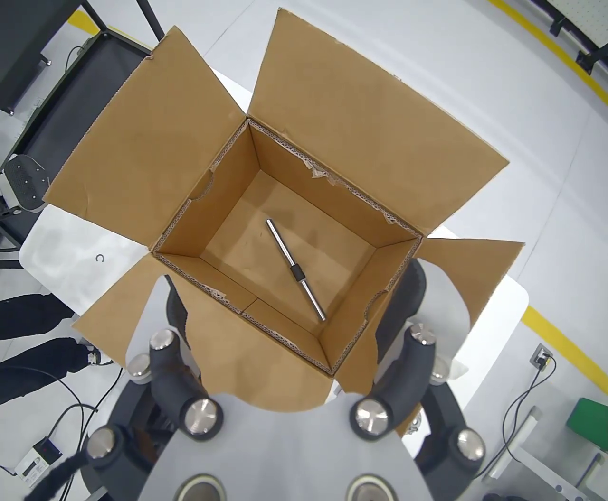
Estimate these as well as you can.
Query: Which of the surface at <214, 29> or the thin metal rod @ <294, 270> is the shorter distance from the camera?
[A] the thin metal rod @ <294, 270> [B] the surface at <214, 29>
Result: [A] the thin metal rod @ <294, 270>
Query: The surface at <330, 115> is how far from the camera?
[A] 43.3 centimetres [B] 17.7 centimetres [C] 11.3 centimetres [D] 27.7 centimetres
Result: [D] 27.7 centimetres
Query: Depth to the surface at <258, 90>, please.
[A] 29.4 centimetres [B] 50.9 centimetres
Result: [A] 29.4 centimetres
